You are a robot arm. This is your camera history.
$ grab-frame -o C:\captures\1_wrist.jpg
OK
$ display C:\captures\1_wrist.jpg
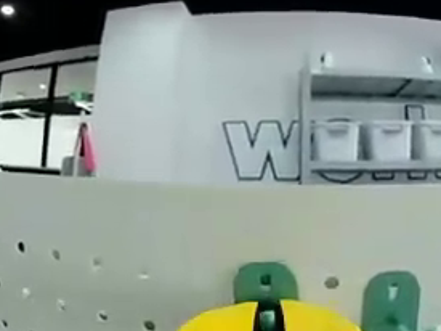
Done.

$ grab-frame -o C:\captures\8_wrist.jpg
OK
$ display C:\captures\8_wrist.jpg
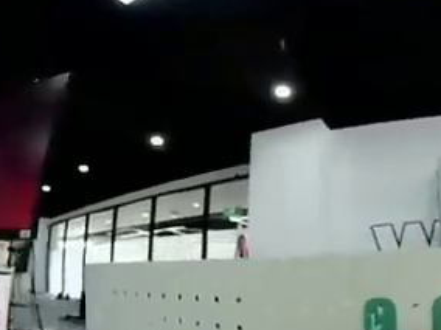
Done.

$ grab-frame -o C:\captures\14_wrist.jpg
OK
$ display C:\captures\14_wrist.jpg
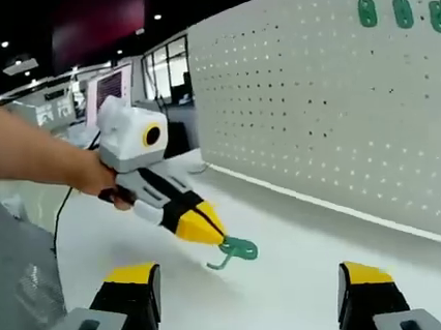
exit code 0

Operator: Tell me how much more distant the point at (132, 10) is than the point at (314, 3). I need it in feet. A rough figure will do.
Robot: 1 foot
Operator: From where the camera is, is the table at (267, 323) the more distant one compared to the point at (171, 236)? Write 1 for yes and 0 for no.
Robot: 0
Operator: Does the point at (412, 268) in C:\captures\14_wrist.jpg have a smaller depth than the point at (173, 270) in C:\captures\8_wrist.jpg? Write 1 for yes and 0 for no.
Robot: 1
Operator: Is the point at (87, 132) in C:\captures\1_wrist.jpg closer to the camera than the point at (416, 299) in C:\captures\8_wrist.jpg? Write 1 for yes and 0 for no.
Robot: 0
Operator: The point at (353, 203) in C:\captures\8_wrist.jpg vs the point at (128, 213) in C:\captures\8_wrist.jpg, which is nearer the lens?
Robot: The point at (353, 203) in C:\captures\8_wrist.jpg
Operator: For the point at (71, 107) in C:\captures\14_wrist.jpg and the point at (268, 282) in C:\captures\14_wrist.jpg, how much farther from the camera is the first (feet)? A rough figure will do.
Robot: 13 feet
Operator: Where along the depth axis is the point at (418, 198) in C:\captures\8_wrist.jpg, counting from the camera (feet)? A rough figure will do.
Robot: 7 feet
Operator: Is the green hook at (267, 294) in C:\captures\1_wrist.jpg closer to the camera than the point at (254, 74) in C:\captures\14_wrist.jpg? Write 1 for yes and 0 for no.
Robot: 1
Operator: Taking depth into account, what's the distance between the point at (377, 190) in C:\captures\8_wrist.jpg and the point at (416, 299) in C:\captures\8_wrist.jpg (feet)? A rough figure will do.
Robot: 8 feet
